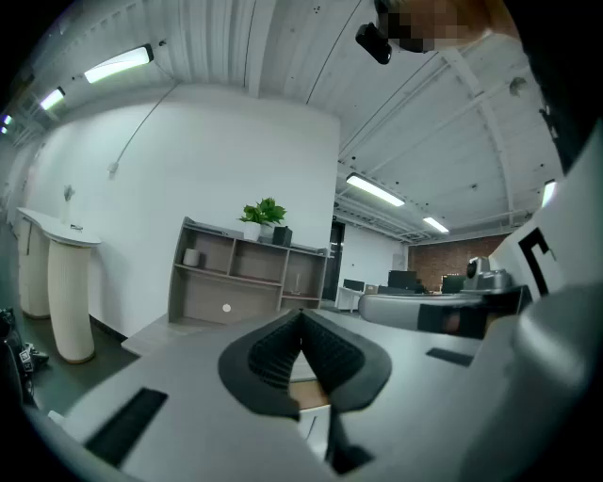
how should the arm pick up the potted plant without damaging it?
Grip it by the pot rather than the leaves and keep it upright.
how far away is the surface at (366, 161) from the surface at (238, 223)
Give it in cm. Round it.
218
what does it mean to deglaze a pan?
Loosening browned bits with liquid
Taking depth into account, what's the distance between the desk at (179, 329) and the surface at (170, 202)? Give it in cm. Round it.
80
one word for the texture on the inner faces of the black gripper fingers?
Ridged
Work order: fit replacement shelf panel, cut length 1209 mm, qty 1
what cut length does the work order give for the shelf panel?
1209 mm
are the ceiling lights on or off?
The ceiling lights are on.
